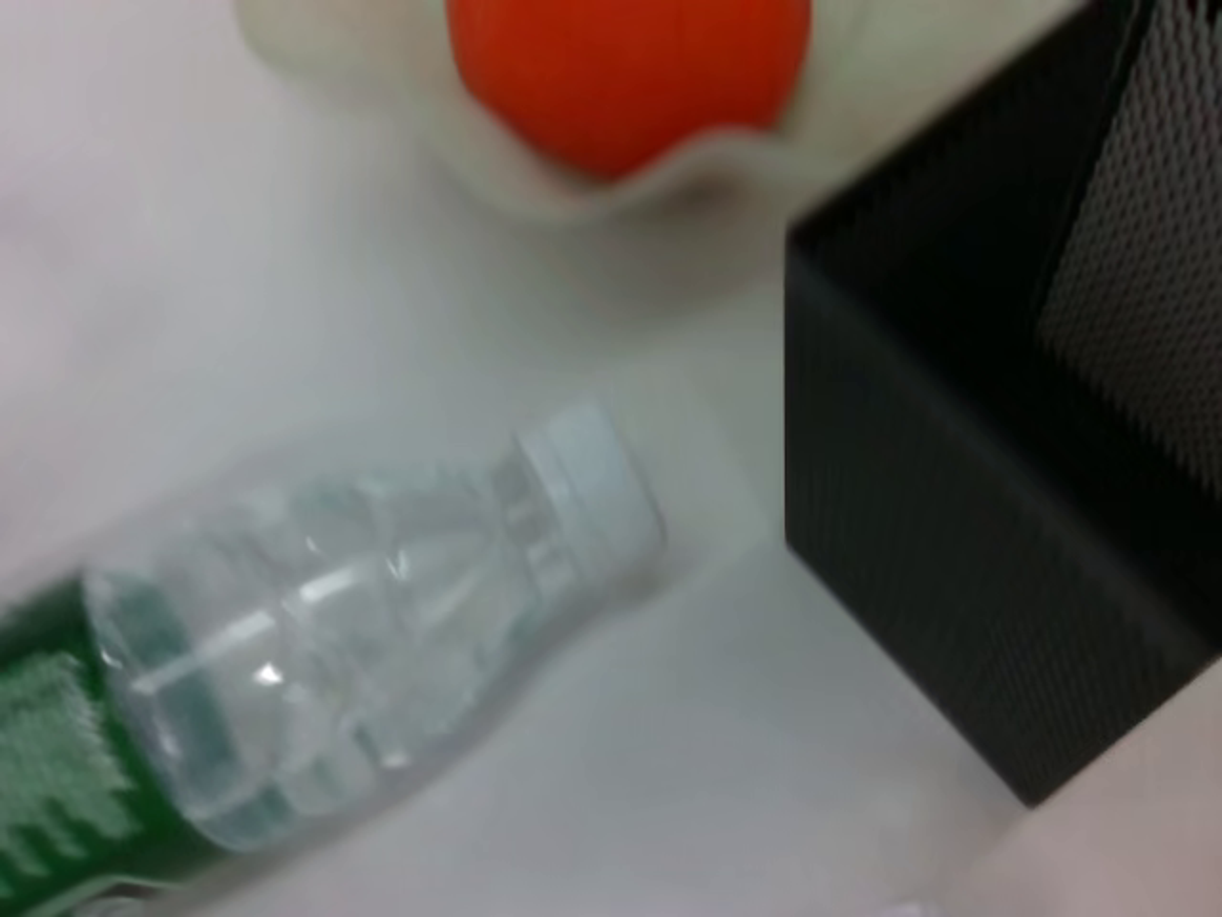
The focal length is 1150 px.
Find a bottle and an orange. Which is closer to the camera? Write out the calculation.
Bottle: pixel (231, 679), depth: about 21.1 cm
Orange: pixel (604, 85), depth: about 24.8 cm
Comparison: 21.1 < 24.8
Answer: bottle
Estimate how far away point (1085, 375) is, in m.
0.243
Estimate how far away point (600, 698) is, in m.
0.242
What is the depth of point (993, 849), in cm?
22.1
